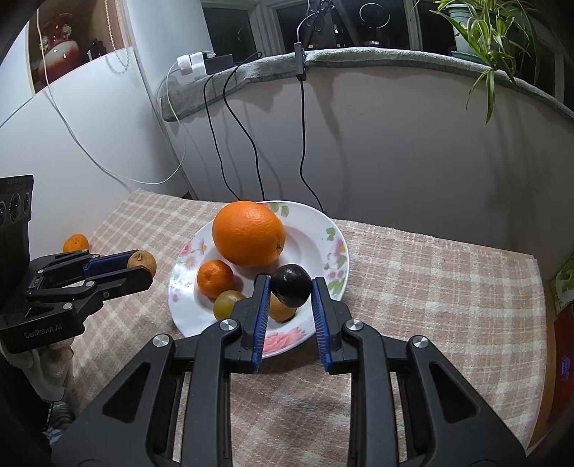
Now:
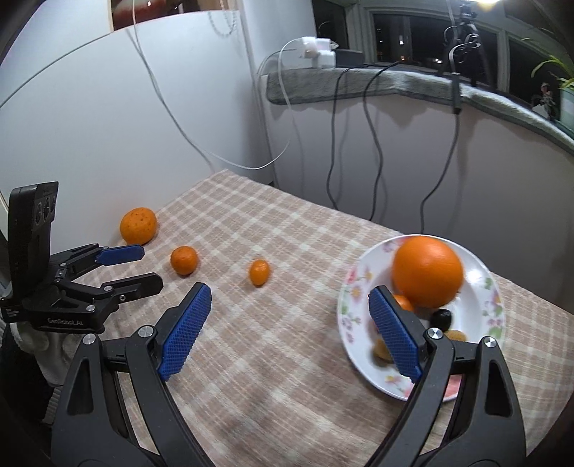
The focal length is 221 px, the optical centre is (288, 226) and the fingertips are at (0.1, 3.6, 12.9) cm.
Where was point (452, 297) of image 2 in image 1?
[276, 254]
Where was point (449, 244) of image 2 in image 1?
[286, 205]
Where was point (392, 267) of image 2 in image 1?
[216, 236]
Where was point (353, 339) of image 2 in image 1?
[178, 299]
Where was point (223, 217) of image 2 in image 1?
[129, 228]
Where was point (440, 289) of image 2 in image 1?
[258, 248]
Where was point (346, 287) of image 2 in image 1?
[180, 259]
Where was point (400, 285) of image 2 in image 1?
[220, 250]
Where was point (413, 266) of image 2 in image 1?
[225, 231]
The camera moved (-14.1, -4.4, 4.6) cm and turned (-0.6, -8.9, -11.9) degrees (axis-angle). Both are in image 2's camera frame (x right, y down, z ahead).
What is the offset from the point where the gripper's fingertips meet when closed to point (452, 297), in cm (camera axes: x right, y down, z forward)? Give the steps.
Same point in image 1: (276, 254)
Lens distortion: too large to triangulate
Depth by eye ≈ 14.9 cm
Right of the camera ≈ 14.6 cm
Down from the camera ≈ 6.3 cm
Offset = (right, down, depth) - fingertips = (14.6, 6.3, 14.9) - (0.1, 3.6, 12.9) = (14.5, 2.7, 2.0) cm
Is that point where the fingertips would close? no
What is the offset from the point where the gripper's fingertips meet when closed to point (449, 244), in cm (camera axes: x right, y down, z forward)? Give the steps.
Same point in image 1: (286, 205)
Lens distortion: too large to triangulate
Depth by eye ≈ 20.2 cm
Right of the camera ≈ 18.2 cm
Down from the camera ≈ 2.0 cm
Offset = (right, down, depth) - fingertips = (18.2, 2.0, 20.2) - (0.1, 3.6, 12.9) = (18.1, -1.6, 7.3) cm
Is that point where the fingertips would close? no
